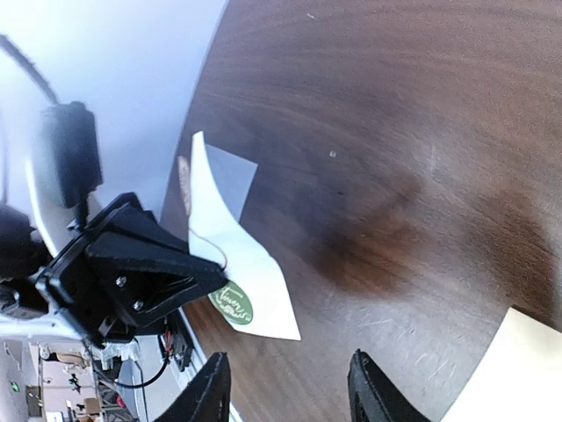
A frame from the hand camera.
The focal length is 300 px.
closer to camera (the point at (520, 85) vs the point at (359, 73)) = point at (520, 85)
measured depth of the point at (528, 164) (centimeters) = 11.1
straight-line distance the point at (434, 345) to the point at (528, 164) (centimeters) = 10.7
